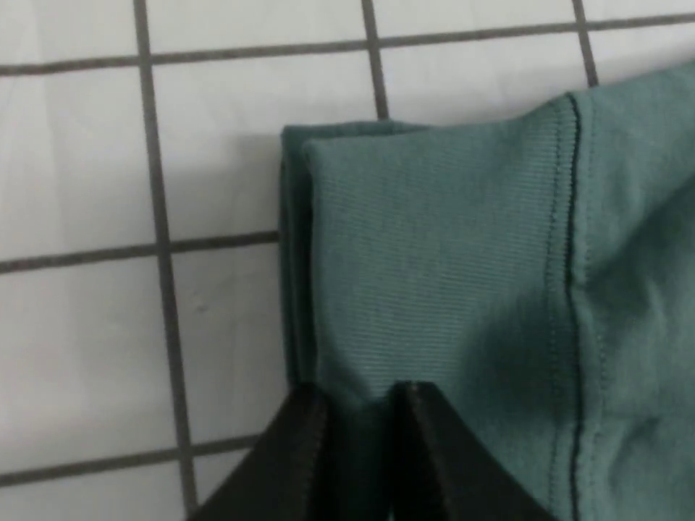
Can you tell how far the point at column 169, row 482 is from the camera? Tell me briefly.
Depth: 12.4cm.
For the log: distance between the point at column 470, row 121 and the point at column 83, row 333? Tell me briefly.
Best guess: 9.5cm.
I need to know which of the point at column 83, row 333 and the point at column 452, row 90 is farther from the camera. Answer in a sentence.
The farther one is the point at column 452, row 90.
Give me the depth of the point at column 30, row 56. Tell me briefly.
Looks like 13.8cm.
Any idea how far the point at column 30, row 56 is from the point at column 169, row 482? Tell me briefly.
Straight line: 9.2cm.
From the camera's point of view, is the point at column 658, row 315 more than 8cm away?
Yes.
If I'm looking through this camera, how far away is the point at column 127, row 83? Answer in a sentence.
Its depth is about 13.9cm.
